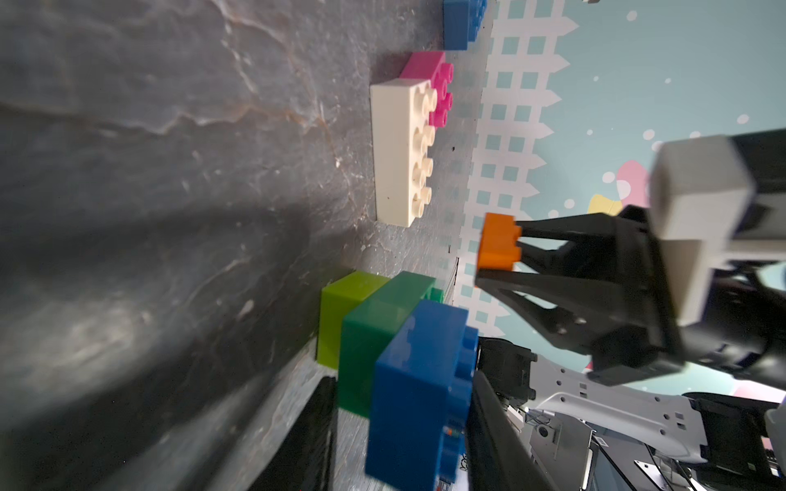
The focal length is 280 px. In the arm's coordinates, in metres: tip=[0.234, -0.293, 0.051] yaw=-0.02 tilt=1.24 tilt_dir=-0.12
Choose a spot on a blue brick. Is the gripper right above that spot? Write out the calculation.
Blue brick: at (419, 395)
Where the gripper would land: (366, 382)
Error right in the image ≈ -0.008 m (measured in the arm's xy plane; from this camera angle, the point appears right of the landing spot)
Error up in the image ≈ 0.017 m (measured in the arm's xy plane; from this camera angle, the point appears below the landing spot)
Image right, in the arm's axes = (cos(yaw), sin(yaw)) = (cos(-0.02), sin(-0.02)) = (1.000, -0.020)
Image up, in the arm's axes = (-sin(yaw), cos(yaw)) = (0.020, 1.000)
Move = error right × image right + error up × image up = -0.008 × (1.000, -0.020) + 0.017 × (0.020, 1.000) = (-0.008, 0.017) m
New position = tip + move = (0.234, -0.293) + (-0.008, 0.017) = (0.226, -0.276) m
Length of the move = √((-0.008)² + 0.017²) = 0.019 m
Lined up (within 0.02 m)? 0.019 < 0.02, so yes
